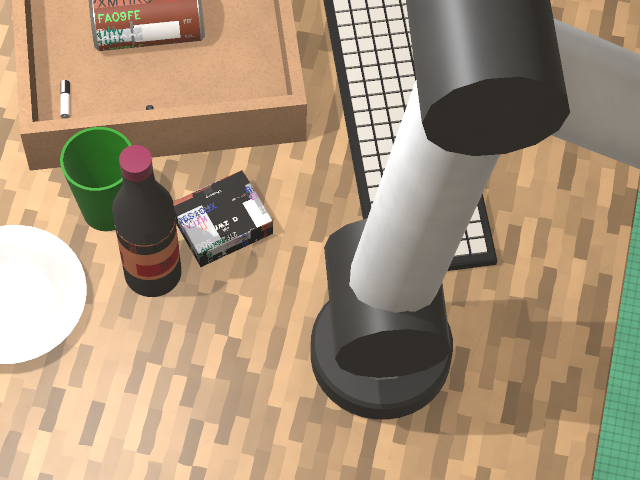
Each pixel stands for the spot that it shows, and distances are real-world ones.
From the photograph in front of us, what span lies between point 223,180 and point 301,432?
28.7 centimetres

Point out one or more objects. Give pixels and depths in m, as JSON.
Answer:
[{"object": "can", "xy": [145, 23], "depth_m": 1.923}, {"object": "battery", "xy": [64, 99], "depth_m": 1.928}]

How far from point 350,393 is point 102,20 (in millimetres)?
502

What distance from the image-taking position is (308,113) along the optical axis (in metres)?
1.940

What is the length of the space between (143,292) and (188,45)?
313mm

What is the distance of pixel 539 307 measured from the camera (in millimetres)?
1833

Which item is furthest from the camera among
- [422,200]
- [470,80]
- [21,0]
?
[21,0]

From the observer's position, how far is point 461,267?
6.057 ft

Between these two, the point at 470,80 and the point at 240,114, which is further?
the point at 240,114

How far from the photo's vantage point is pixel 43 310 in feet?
5.968

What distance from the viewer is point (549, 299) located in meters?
1.837

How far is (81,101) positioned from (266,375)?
385 mm

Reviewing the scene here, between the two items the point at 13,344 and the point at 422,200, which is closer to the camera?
the point at 422,200

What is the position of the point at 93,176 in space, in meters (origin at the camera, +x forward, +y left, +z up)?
(1.863, 0.239, 0.067)

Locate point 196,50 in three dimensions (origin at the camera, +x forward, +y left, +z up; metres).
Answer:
(1.973, 0.138, 0.211)

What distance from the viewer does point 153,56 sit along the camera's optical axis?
1.969 metres

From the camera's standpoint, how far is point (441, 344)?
164.8cm

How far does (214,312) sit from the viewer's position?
182.5cm
